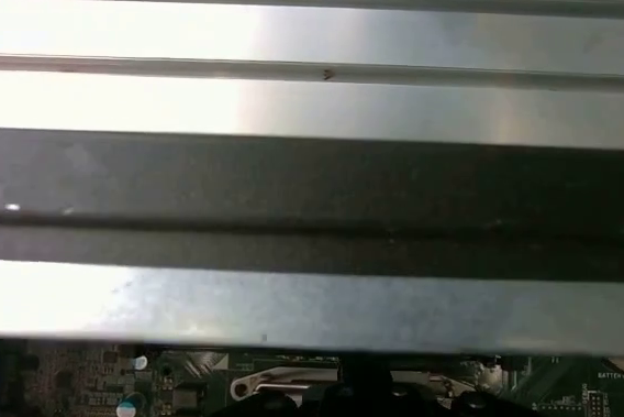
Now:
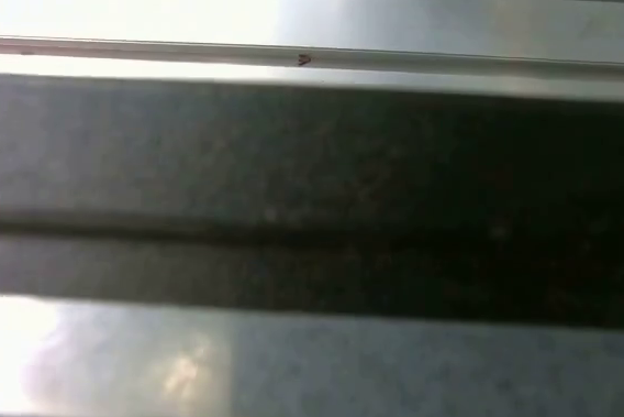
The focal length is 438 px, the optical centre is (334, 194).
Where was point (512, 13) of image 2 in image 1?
[521, 30]
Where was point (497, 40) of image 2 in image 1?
[507, 55]
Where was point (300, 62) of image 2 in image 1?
[325, 76]
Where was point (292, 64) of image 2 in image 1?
[318, 78]
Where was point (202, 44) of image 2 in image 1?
[233, 61]
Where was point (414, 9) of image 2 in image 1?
[431, 27]
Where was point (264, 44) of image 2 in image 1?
[291, 61]
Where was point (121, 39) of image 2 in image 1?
[156, 56]
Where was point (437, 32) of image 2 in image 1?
[452, 48]
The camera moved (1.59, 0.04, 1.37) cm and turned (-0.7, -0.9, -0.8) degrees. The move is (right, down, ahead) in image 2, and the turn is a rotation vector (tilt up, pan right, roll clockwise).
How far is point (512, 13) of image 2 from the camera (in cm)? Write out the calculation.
In image 1: (521, 30)
Lens distortion: small
Without the rotation = (521, 30) rotated by (0.7, 0.9, 0.8) degrees = (532, 25)
Shift in x = 532 - 512 = 20 px
Pixels from centre = 532 - 334 = 198 px
Depth = (focal length * move right - pixels from centre * move ahead) / shift = (438 * 1.59 - 198 * 1.37) / 20 = (696.42 - 271.26) / 20 = 425.16 / 20 = 21.3 cm
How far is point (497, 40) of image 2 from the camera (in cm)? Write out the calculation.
In image 1: (507, 55)
Lens distortion: small
Without the rotation = (507, 55) rotated by (0.7, 0.9, 0.8) degrees = (518, 51)
Shift in x = 518 - 497 = 21 px
Pixels from centre = 518 - 334 = 184 px
Depth = (focal length * move right - pixels from centre * move ahead) / shift = (438 * 1.59 - 184 * 1.37) / 21 = (696.42 - 252.08) / 21 = 444.34 / 21 = 21.2 cm
